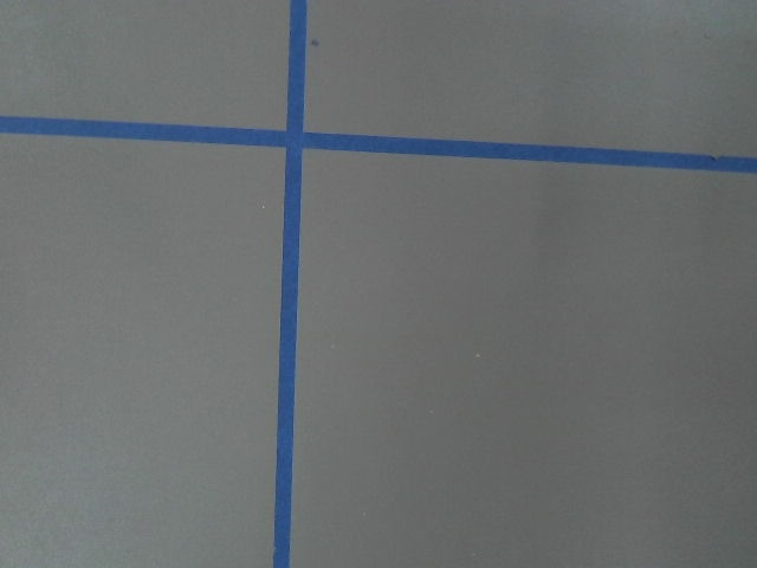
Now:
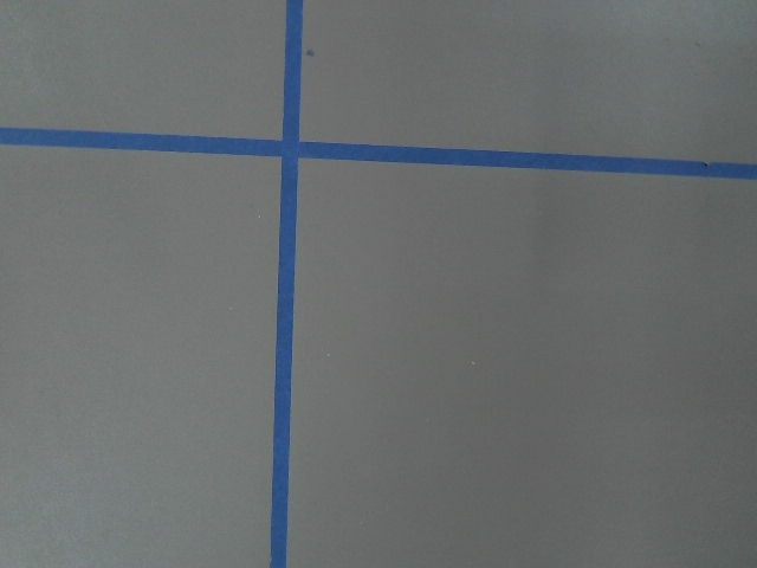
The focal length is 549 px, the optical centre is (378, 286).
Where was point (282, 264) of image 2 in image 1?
[285, 255]
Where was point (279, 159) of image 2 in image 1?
[284, 149]
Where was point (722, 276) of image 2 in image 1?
[727, 270]
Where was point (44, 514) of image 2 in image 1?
[48, 502]
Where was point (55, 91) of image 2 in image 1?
[57, 79]
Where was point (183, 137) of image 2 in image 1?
[187, 127]
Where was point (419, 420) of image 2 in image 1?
[421, 412]
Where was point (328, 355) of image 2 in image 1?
[331, 347]
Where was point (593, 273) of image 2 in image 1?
[597, 267]
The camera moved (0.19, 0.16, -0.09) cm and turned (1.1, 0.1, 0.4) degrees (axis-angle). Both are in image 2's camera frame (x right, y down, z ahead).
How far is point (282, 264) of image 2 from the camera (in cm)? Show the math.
Match in image 1: (285, 255)
Lens distortion: small
Corrected for the turn = (285, 255) rotated by (-1.1, -0.1, -0.4) degrees = (284, 266)
Disparity in x = 284 − 282 = 2 px, too small to triangulate
Estimated depth ≈ 34.2 cm
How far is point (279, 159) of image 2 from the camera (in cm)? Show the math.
Match in image 1: (284, 149)
Lens distortion: small
Corrected for the turn = (284, 149) rotated by (-1.1, -0.1, -0.4) degrees = (283, 161)
Disparity in x = 283 − 279 = 4 px, too small to triangulate
Estimated depth ≈ 34.0 cm
